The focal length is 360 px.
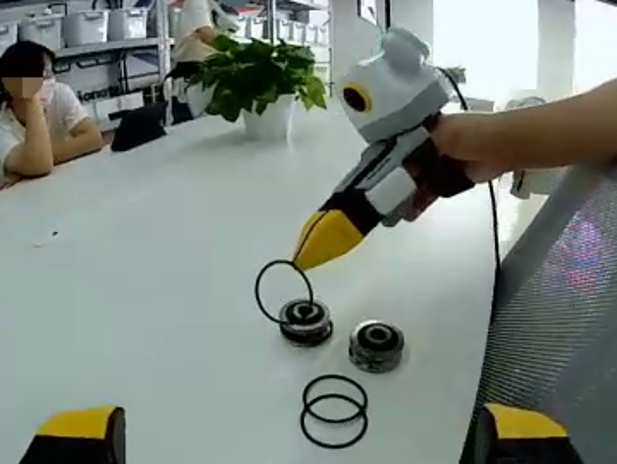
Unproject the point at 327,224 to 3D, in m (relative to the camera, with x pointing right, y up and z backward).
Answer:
(0.013, 0.005, -0.242)

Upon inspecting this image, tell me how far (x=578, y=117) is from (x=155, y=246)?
19.17 inches

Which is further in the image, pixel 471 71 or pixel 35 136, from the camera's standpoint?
pixel 471 71

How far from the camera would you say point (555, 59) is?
419.5 cm

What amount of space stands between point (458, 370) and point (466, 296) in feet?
0.34

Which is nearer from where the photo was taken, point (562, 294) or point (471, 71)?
point (562, 294)

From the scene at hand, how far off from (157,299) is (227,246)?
0.398 feet

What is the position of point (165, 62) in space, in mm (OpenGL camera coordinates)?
(-1043, 1246, -2316)

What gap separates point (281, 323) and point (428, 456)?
0.492ft

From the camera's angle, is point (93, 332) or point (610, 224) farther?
point (93, 332)

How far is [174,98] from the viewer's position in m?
1.58

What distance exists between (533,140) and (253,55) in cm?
78.8

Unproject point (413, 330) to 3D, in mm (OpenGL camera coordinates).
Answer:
(89, -84, -293)

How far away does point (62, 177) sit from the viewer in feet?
2.52

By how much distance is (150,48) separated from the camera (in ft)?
8.85

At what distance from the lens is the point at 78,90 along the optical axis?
2.34 meters

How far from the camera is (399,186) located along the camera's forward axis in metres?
0.24

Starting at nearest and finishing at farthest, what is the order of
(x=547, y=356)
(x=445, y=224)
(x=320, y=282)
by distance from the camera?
(x=547, y=356)
(x=320, y=282)
(x=445, y=224)

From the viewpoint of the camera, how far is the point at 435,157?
0.25 m

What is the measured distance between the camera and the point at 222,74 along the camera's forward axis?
868 mm

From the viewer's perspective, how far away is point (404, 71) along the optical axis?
24.3 centimetres

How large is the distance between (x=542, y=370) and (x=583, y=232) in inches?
5.31

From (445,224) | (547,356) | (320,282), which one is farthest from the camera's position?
(445,224)
